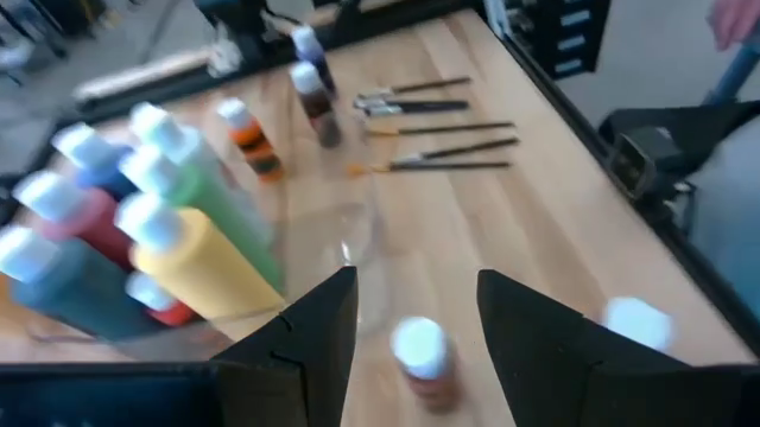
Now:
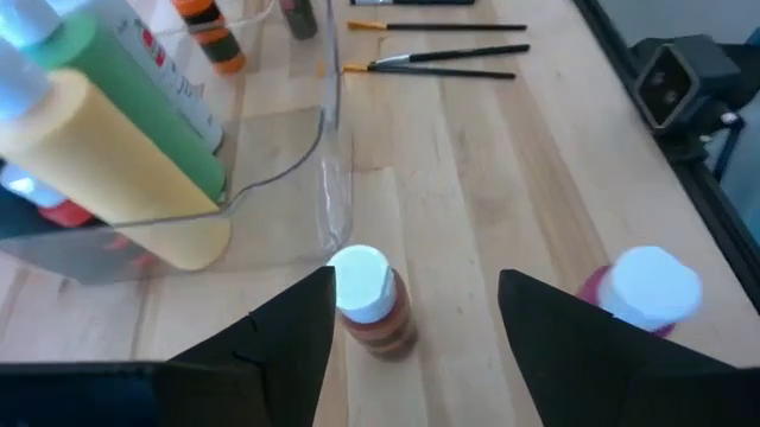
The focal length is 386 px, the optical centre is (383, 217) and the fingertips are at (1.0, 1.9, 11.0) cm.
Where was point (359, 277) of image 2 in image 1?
[416, 340]
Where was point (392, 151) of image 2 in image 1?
[419, 237]
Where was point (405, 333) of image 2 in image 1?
[454, 390]
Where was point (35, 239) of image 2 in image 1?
[149, 338]
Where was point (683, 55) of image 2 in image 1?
[637, 144]
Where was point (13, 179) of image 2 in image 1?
[142, 290]
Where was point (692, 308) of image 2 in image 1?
[666, 342]
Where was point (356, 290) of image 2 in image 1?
[414, 350]
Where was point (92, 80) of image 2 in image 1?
[206, 215]
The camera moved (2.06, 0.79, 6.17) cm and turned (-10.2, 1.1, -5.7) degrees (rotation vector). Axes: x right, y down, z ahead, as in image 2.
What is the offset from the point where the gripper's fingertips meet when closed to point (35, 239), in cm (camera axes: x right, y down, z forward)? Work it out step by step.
In image 1: (149, 338)
Lens distortion: small
Without the rotation = (149, 338) rotated by (10.2, -1.1, 5.7) degrees = (139, 244)
Parallax in x = 139 − 35 = 104 px
Pixels from centre = 139 − 383 = -244 px
Depth = (focal length × move right − pixels from centre × move ahead) ÷ parallax = (386 × 2.06 − (-244) × 6.17) ÷ 104 = (795.16 − (-1505.48)) ÷ 104 = 2300.64 ÷ 104 = 22.1 cm
Right of the camera ≈ -20.2 cm
Down from the camera ≈ 1.3 cm
Offset = (right, down, depth) − fingertips = (-20.2, 1.3, 22.1) − (1.0, 1.9, 11.0) = (-21.2, -0.6, 11.1) cm
Between the fingers? no
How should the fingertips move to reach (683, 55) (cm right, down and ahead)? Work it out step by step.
In image 1: (637, 144)
Lens distortion: small
Without the rotation = (637, 144) rotated by (10.2, -1.1, 5.7) degrees = (647, 98)
Parallax in y = 98 − 55 = 43 px
Pixels from centre = 98 − 217 = -119 px
Depth = (focal length × move down − pixels from centre × move ahead) ÷ parallax = (386 × 0.79 − (-119) × 6.17) ÷ 43 = (304.94 − (-734.23)) ÷ 43 = 1039.17 ÷ 43 = 24.2 cm
Right of the camera ≈ 19.1 cm
Down from the camera ≈ -10.3 cm
Offset = (right, down, depth) − fingertips = (19.1, -10.3, 24.2) − (1.0, 1.9, 11.0) = (18.1, -12.2, 13.2) cm
Between the fingers? no
